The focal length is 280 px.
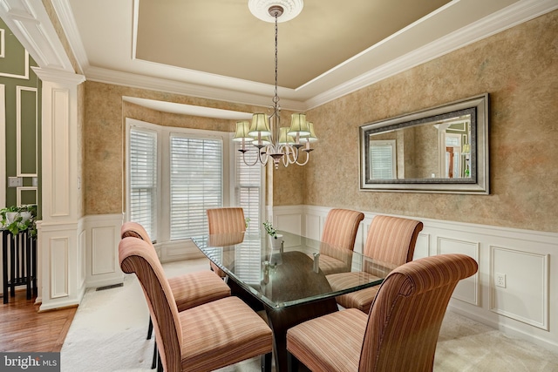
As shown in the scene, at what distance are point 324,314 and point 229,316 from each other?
0.72 metres

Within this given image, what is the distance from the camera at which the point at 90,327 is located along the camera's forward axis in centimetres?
249

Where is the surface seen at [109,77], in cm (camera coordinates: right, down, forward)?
(-209, -134, 345)

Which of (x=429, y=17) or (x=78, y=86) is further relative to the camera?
(x=78, y=86)

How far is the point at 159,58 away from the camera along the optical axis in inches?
125

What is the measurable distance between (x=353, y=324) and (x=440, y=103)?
7.88ft

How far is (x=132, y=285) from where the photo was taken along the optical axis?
3512 millimetres

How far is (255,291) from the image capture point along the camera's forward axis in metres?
1.61

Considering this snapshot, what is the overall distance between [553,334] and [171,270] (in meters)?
4.15

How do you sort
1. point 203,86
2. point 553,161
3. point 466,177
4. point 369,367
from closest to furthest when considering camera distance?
point 369,367 → point 553,161 → point 466,177 → point 203,86

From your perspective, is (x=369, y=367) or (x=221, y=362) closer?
(x=369, y=367)

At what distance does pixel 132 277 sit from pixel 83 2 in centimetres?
317

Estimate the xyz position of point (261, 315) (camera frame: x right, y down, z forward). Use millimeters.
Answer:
(-165, 1261, 2715)

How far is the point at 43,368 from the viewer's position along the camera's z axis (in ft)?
6.40

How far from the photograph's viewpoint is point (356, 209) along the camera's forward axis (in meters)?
3.86

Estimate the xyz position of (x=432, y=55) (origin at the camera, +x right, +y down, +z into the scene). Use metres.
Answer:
(1.58, -1.35, 2.88)

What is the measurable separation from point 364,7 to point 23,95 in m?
3.94

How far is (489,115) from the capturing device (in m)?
2.46

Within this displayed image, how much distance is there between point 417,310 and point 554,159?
1.95 meters

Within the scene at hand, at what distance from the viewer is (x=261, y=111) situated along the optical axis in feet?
14.9

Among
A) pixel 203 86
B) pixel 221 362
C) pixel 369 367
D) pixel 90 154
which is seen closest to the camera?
pixel 369 367

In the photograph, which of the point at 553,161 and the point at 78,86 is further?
the point at 78,86

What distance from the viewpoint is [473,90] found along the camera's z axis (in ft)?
8.45
